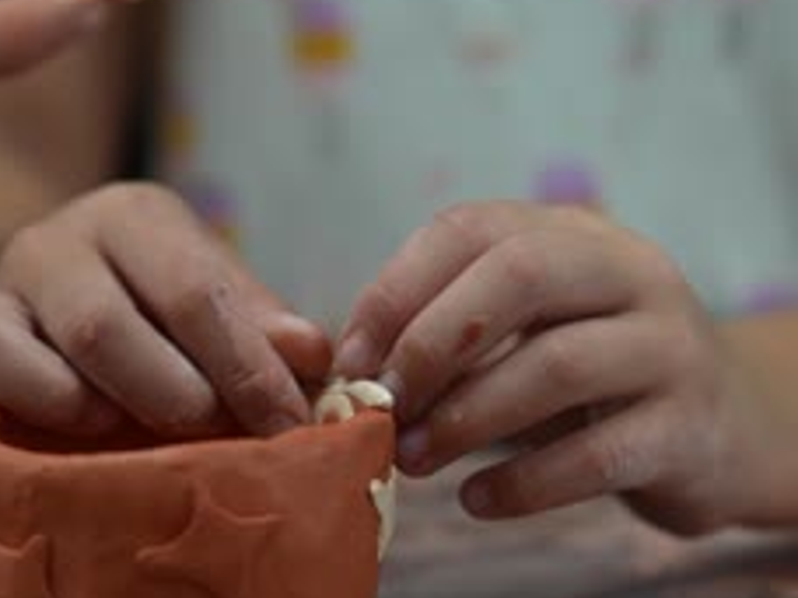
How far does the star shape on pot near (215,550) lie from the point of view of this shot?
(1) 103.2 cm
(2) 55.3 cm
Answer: 2
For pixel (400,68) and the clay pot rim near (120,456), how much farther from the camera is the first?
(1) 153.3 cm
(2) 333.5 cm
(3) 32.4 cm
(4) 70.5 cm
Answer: 3
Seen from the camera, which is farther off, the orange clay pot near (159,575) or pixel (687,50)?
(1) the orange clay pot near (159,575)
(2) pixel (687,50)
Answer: 2
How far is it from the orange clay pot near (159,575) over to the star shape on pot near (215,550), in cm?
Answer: 1.0 cm
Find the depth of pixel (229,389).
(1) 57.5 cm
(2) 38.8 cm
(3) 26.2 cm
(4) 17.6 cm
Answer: 1
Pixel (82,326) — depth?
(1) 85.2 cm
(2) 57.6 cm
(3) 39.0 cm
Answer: 2
